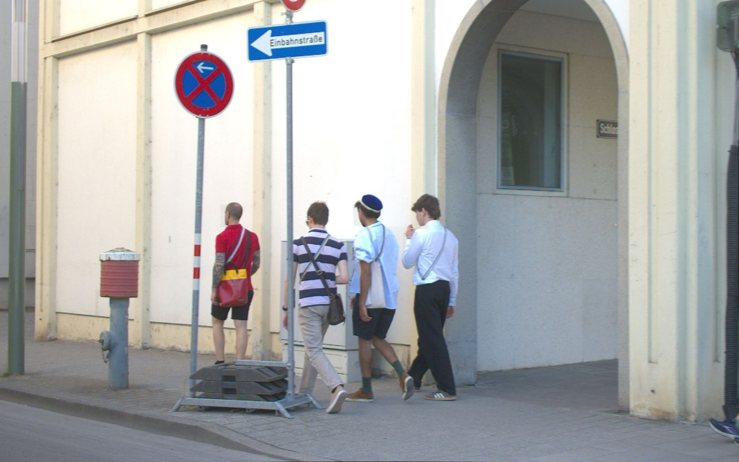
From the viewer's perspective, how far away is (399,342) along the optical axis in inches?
458

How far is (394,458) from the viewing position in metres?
9.38

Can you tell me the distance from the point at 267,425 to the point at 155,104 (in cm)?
744

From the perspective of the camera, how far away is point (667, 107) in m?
10.4

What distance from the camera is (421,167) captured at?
1290 cm

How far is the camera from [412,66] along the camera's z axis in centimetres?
1316

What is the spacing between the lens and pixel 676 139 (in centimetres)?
1035

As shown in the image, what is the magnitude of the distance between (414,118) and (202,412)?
3665 mm

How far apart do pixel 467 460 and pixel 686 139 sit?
3130 millimetres

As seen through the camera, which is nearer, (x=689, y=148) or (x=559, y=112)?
(x=689, y=148)

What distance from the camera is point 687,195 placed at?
10.3m

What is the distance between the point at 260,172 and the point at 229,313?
7.25 ft

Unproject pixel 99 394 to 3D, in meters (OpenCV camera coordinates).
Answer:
(-2.62, 1.63, 12.92)

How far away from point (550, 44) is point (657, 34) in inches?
142

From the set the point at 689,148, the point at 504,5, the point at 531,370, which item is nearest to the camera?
the point at 689,148

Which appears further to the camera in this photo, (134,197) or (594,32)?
(134,197)

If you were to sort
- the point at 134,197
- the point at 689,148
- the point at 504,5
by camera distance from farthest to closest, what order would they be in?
1. the point at 134,197
2. the point at 504,5
3. the point at 689,148

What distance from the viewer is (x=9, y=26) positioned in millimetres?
26181

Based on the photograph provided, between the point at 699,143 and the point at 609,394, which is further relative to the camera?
the point at 609,394

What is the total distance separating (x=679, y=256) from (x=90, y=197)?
34.7ft

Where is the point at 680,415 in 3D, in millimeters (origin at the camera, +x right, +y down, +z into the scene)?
(2440, 1467, 10275)

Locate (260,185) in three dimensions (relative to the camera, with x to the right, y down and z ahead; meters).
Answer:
(-1.24, -0.47, 15.31)

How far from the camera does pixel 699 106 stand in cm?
1026
